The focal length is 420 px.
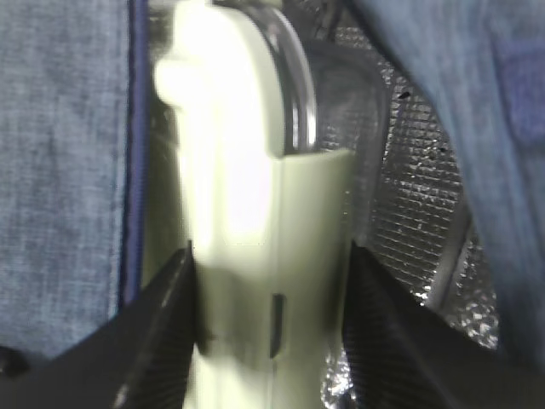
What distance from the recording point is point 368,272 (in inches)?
3.95

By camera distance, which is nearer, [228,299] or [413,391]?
[413,391]

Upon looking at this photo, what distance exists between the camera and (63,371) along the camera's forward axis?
6.5 centimetres

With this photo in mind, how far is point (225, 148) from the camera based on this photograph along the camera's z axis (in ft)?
0.304

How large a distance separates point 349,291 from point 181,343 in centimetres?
4.5

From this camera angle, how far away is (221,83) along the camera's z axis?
93mm

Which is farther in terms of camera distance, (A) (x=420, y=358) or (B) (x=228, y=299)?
(B) (x=228, y=299)

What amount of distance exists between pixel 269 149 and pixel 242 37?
0.025 metres

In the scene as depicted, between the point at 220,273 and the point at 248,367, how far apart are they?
0.084 ft

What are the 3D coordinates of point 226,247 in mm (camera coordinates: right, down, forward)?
(-11, 14, 96)

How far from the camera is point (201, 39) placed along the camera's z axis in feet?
0.323

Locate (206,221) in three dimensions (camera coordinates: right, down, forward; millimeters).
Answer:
(-16, 8, 99)

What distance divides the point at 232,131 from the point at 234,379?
0.064 m

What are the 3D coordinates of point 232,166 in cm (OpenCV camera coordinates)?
(-0.9, -0.5, 9.2)

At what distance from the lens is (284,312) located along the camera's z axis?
96mm

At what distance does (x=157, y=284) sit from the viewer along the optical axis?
95 millimetres

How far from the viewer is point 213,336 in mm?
105

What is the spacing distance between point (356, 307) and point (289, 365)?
0.072 ft

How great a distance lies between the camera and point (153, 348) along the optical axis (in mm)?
81

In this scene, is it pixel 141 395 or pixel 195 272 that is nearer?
pixel 141 395

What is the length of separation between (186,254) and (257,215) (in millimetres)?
29
